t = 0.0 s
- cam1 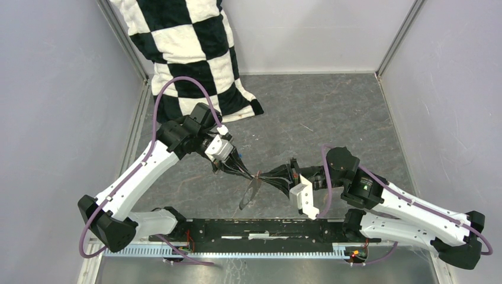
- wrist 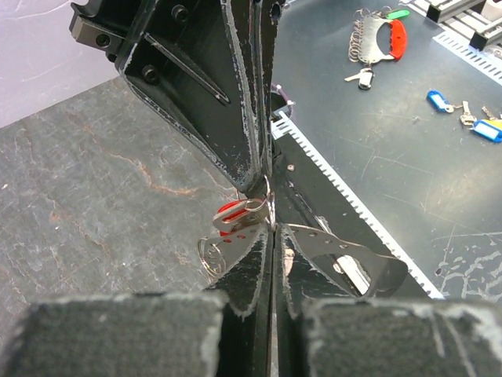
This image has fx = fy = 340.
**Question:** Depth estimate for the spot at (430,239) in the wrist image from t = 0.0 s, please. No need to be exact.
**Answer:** approx. 17 in

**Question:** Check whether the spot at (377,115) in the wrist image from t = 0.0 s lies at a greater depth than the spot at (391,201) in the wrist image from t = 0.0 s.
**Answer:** yes

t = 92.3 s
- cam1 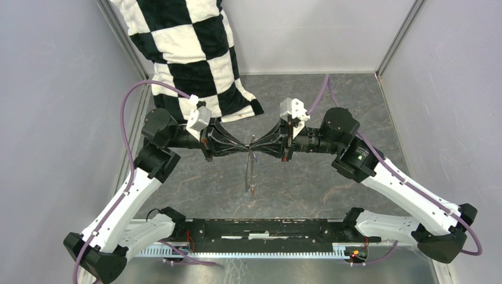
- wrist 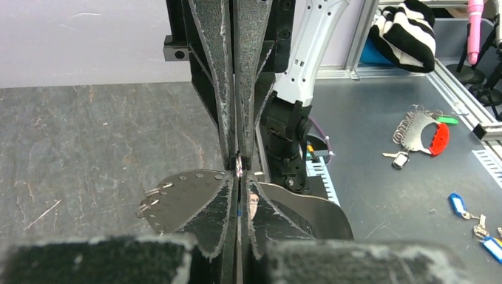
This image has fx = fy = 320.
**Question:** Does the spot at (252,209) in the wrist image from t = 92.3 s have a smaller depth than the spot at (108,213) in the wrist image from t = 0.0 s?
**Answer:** yes

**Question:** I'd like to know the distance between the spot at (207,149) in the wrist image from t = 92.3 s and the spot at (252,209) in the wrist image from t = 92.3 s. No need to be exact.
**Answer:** approx. 23 in

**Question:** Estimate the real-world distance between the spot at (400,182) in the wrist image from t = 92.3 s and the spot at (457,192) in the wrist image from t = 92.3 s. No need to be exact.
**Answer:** approx. 4 in

